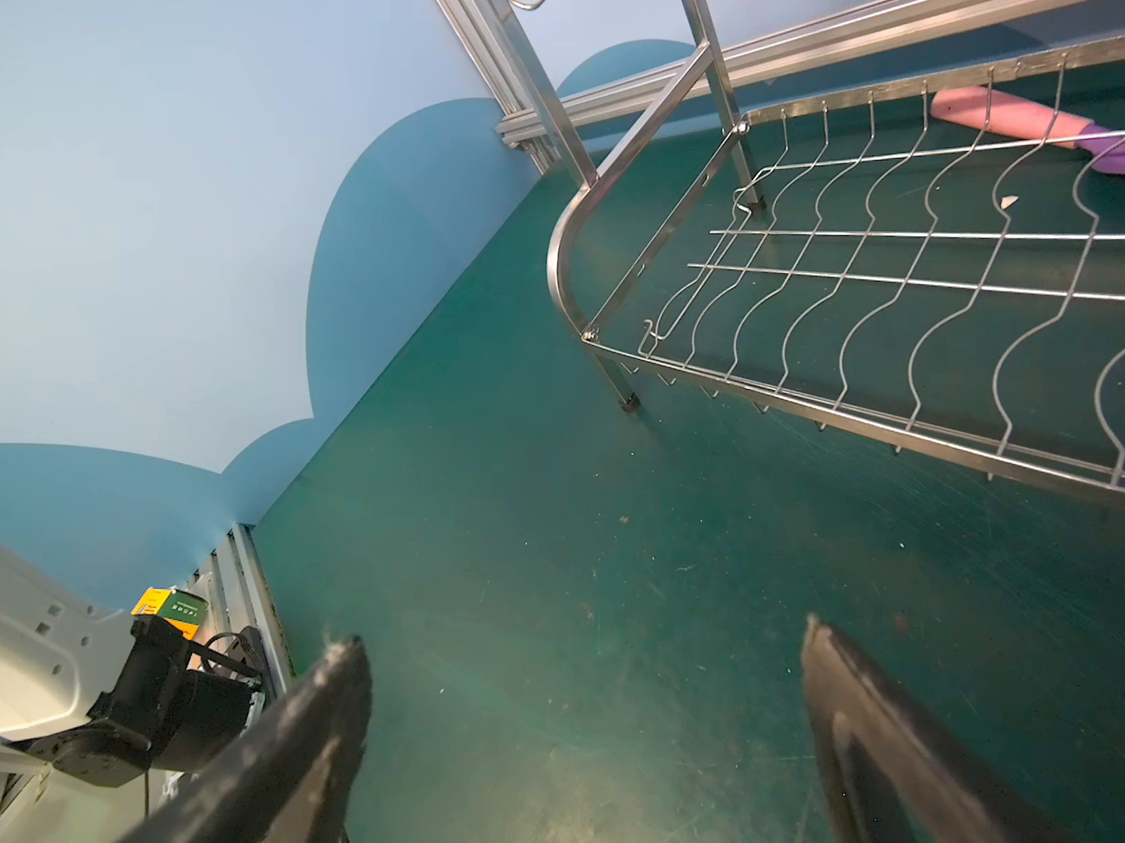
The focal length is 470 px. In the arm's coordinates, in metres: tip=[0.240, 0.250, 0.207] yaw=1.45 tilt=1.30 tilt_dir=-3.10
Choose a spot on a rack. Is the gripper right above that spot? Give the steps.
Rack: pixel (980, 303)
Where the gripper would land: (783, 787)
Error right in the image ≈ 0.187 m
Error up in the image ≈ 0.206 m
Image right, in the arm's axes = (cos(yaw), sin(yaw)) = (cos(1.45), sin(1.45)) = (0.121, 0.993)
Image up, in the arm's axes = (-sin(yaw), cos(yaw)) = (-0.993, 0.121)
Move = error right · image right + error up · image up = 0.187 · (0.121, 0.993) + 0.206 · (-0.993, 0.121) = (-0.182, 0.211) m
Target = tip + move = (0.240, 0.250) + (-0.182, 0.211) = (0.058, 0.461) m
Distance to move = √((-0.182)² + 0.211²) = 0.279 m
Lined up (within 0.02 m)? 0.279 ≥ 0.02, so no
